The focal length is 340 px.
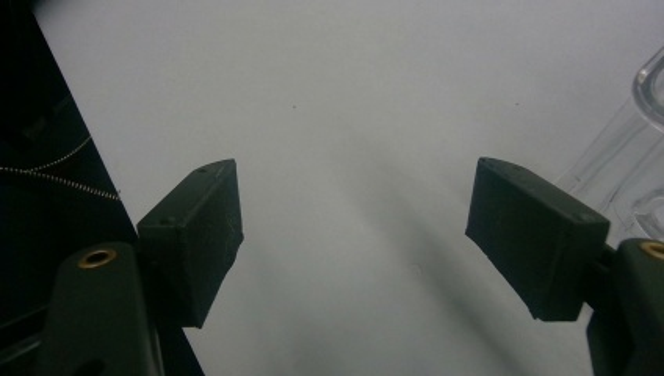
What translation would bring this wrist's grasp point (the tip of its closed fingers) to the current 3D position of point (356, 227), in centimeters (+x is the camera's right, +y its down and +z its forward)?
(0.3, 1.2, 4.4)

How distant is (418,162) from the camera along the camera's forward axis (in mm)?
159

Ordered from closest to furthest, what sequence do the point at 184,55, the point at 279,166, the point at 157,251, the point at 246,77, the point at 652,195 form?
the point at 157,251, the point at 652,195, the point at 279,166, the point at 246,77, the point at 184,55

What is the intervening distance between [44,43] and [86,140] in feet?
0.507

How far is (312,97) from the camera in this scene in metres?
0.191

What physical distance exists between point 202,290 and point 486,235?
0.077m

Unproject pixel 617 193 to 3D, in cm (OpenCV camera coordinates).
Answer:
(11.0, 0.2, 12.9)

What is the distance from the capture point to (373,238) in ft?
0.498

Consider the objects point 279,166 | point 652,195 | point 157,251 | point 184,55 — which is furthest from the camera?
point 184,55

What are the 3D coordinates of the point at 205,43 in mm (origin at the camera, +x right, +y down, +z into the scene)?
(-87, -100, 235)

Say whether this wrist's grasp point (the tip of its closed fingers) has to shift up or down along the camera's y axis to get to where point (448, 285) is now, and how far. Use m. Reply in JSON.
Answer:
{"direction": "down", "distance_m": 0.033}

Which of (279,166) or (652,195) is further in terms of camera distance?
(279,166)

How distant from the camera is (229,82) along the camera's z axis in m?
0.214

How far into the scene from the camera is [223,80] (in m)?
0.217

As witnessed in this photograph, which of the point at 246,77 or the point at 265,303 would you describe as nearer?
the point at 265,303

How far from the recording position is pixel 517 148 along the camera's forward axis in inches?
5.83

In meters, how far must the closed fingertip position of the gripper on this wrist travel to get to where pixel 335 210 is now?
0.050

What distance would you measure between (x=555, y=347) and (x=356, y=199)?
0.094 meters

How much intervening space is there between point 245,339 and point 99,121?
0.191 metres

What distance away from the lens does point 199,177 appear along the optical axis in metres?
0.089

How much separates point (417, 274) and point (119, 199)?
0.608 ft

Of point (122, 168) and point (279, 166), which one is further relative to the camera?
point (122, 168)

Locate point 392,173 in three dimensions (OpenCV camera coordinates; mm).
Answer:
(29, -7, 161)

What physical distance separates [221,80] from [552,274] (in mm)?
206

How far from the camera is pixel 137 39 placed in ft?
0.854

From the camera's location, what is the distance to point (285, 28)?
0.712 ft

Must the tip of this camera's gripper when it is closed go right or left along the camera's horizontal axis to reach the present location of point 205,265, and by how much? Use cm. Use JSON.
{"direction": "left", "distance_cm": 3.8}
